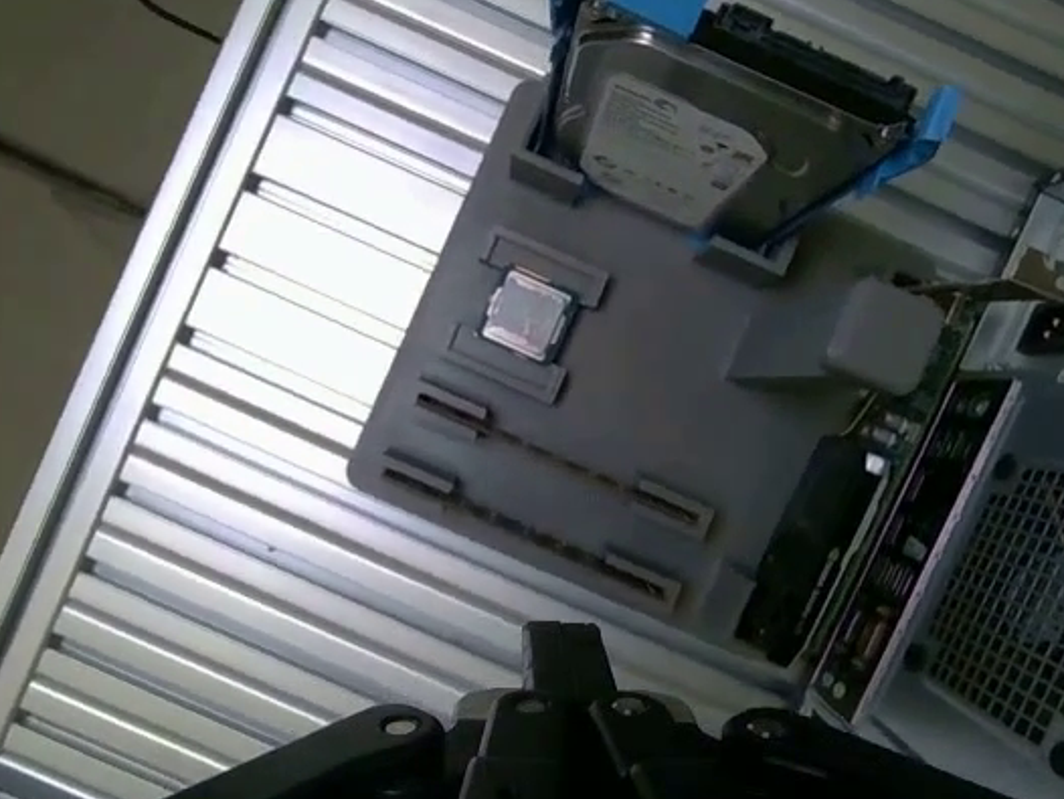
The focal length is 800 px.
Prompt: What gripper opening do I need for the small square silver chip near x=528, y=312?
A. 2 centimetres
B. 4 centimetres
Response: B

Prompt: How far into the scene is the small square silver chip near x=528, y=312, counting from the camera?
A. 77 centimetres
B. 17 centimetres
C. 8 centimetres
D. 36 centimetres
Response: D

